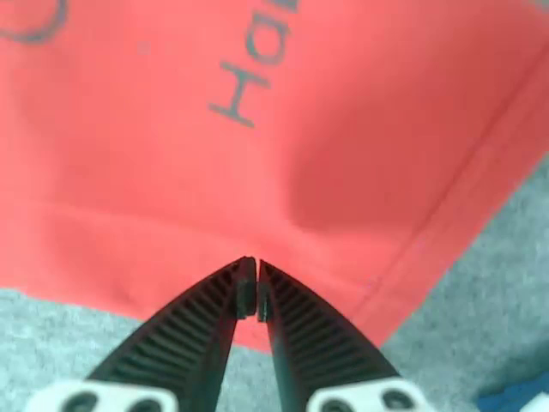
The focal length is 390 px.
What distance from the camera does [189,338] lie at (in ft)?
0.307

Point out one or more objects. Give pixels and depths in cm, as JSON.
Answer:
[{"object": "red shirt", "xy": [257, 130], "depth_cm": 14.3}]

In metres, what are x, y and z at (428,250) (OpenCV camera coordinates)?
(0.066, 0.020, 0.164)

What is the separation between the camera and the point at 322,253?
16.7 centimetres

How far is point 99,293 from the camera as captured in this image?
0.182m

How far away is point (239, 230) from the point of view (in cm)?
16.3

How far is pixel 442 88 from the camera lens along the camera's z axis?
13.2 cm

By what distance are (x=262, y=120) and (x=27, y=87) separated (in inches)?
3.36

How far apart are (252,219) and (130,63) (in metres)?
0.073

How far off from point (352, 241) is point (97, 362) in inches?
6.24

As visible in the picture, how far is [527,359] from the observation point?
0.665ft

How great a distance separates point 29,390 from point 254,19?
24.3 cm

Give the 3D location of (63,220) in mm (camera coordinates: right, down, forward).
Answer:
(-88, 7, 165)

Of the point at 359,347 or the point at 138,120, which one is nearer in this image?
the point at 359,347

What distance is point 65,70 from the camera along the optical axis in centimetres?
13.7

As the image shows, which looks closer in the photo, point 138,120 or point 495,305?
point 138,120

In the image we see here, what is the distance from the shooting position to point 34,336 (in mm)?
209
